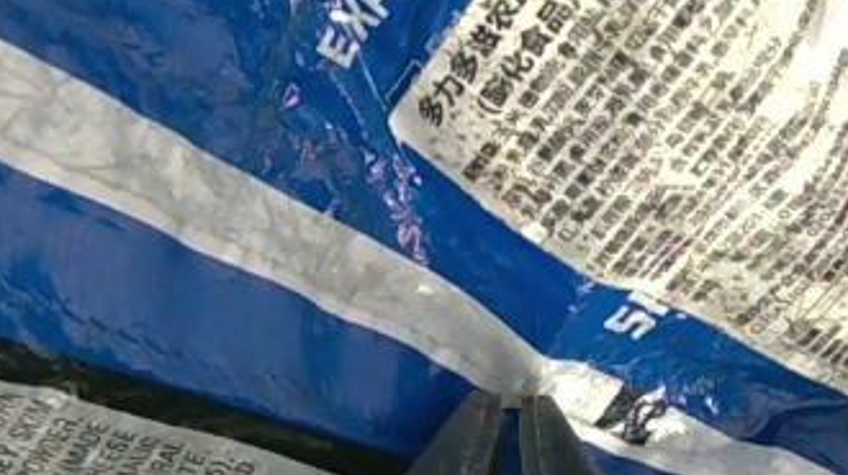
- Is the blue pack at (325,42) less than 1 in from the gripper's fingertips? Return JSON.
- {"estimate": false}
